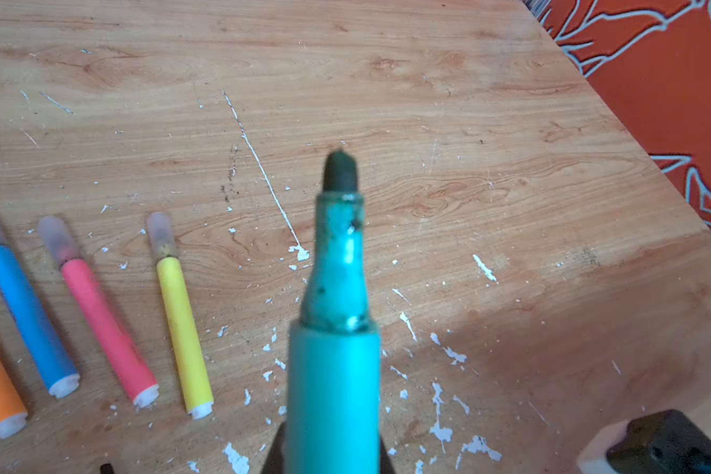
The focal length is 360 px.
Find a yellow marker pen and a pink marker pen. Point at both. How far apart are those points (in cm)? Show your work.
Yellow marker pen: at (199, 400), depth ~ 21.3 cm
Pink marker pen: at (139, 382), depth ~ 20.8 cm
Gap across the image ~ 3.6 cm
Depth gap = 21.3 - 20.8 = 0.5 cm
Straight-line distance = sqrt(gap across the image**2 + depth gap**2) = sqrt(3.6**2 + 0.5**2) = 3.6 cm
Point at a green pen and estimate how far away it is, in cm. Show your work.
Position in the image: (333, 459)
Opposite edges: (289, 358), (380, 359)
Apparent size = sqrt((380 - 289)**2 + (359 - 358)**2) = 91 px
Actual size ~ 1.4 cm
Distance = focal length * actual size / apparent size = 360 * 1.4 / 91 = 5.5 cm
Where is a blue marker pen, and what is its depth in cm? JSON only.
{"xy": [58, 371], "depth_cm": 20.0}
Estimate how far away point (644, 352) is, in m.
0.336
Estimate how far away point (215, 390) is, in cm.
22.9
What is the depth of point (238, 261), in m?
0.273
